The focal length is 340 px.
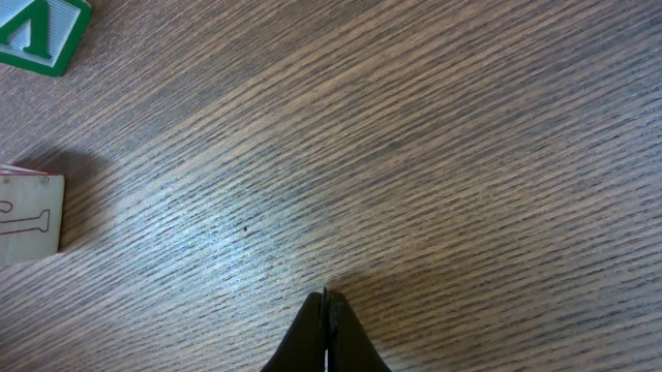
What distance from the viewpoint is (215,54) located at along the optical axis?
11.6 centimetres

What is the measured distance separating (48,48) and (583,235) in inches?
7.42

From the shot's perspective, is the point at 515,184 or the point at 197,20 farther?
the point at 197,20

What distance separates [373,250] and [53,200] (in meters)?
0.12

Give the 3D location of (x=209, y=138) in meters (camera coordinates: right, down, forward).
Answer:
(-0.041, -0.016, 0.117)

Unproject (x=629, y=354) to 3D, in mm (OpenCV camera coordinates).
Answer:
(79, 45, 88)

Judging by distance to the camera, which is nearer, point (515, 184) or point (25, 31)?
point (515, 184)

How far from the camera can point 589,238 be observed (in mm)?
90

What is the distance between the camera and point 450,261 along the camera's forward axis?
0.10 metres

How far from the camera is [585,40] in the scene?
8.9cm

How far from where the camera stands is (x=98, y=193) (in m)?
0.13

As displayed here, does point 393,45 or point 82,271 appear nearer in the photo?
point 393,45

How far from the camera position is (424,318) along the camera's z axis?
9.9 cm

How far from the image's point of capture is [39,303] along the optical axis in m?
0.13

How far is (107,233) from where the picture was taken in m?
0.13

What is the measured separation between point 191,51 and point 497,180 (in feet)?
0.36

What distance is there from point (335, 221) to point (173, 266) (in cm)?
6.2

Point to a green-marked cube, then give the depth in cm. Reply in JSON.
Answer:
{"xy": [40, 30], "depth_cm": 12.0}
